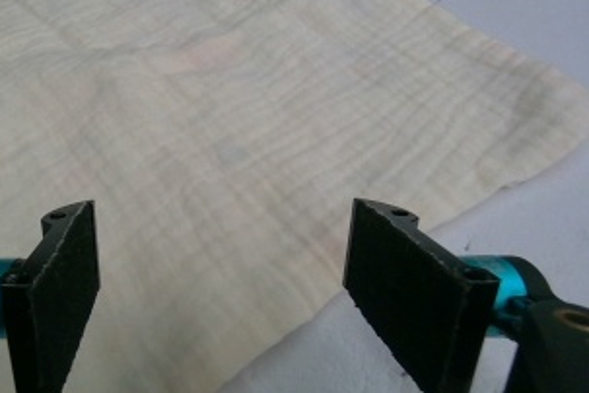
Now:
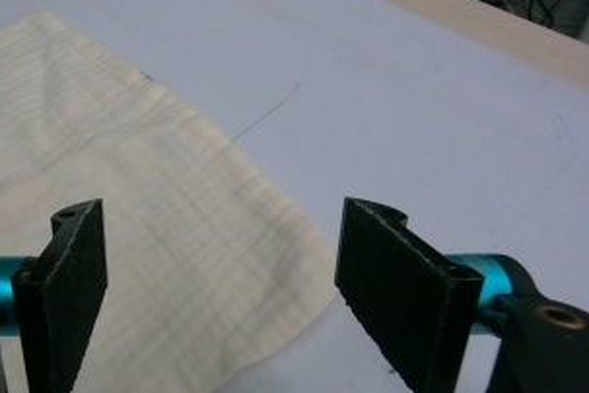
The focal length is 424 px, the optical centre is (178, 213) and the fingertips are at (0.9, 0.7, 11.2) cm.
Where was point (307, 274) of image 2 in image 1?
[568, 101]
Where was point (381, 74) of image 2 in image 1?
out of view
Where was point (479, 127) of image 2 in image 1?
out of view
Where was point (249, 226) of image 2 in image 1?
[472, 72]
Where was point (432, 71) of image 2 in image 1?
out of view
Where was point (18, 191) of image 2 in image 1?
[211, 43]
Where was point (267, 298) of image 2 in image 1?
[516, 127]
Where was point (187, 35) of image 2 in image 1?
out of view
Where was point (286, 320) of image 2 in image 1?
[545, 145]
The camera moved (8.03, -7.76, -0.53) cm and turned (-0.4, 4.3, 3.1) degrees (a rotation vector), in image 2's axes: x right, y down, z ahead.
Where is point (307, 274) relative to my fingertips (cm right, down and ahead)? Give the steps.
Match in image 1: (568, 101)
Lens distortion: small
Without the rotation = (568, 101) rotated by (0.4, -4.3, -3.1) degrees = (508, 86)
Parallax in x = 508 - 307 = 201 px
Pixels from centre = 508 - 178 = 330 px
Depth = (focal length · move right - pixels from centre · move ahead) / parallax = (424 · 8.03 - 330 · (-0.53)) / 201 = (3404.72 - (-174.9)) / 201 = 3579.62 / 201 = 17.8 cm
Right of the camera = (x - centre x) · depth / focal length = (307 - 178) · 17.8 / 424 = 5.4 cm
Down from the camera = (y - centre y) · depth / focal length = (274 - 213) · 17.8 / 424 = 2.6 cm
From the fingertips = (right, down, depth) - fingertips = (5.4, 2.6, 17.8) - (0.9, 0.7, 11.2) = (4.5, 1.9, 6.6) cm
Would the fingertips close on that exact spot? no
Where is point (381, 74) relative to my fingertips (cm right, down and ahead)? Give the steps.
Match in image 1: out of view, so can't triangulate
Depth ≈ 25.4 cm
Right of the camera ≈ 12.3 cm
Down from the camera ≈ -8.4 cm
From the fingertips = (right, down, depth) - fingertips = (12.3, -8.4, 25.4) - (0.9, 0.7, 11.2) = (11.4, -9.1, 14.2) cm
Would the fingertips close on that exact spot? no
